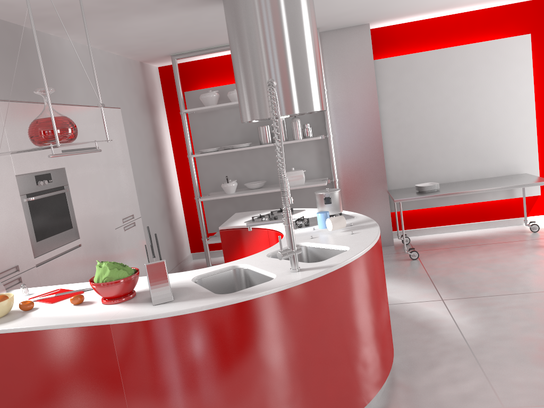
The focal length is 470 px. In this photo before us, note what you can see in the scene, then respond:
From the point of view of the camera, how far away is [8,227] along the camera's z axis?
3129 mm

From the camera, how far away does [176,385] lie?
1997 mm

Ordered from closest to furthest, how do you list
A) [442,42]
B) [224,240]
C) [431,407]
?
[431,407], [224,240], [442,42]

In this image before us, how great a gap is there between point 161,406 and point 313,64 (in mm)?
2332

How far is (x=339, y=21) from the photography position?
499 cm

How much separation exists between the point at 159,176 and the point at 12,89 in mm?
2480

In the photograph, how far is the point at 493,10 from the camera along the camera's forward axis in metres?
5.44

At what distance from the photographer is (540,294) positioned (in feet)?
12.1

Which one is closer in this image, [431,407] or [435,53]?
[431,407]

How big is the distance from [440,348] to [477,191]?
87.5 inches

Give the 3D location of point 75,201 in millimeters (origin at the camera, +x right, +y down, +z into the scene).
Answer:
(-1637, -20, 3918)

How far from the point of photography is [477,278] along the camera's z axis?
4231 mm

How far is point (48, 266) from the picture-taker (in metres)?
3.48

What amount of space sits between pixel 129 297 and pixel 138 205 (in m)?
3.02

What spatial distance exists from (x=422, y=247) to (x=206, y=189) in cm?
272

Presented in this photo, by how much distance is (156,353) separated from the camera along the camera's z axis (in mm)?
1975

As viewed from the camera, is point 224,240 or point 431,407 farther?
point 224,240

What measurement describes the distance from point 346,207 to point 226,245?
2.36 meters

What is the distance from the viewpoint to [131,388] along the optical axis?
201 cm

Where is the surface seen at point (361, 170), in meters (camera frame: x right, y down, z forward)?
(1.06, -0.40, 5.60)

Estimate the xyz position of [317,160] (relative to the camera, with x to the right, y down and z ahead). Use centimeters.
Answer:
(56, -53, 572)

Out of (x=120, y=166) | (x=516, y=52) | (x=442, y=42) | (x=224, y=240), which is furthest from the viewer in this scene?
(x=442, y=42)
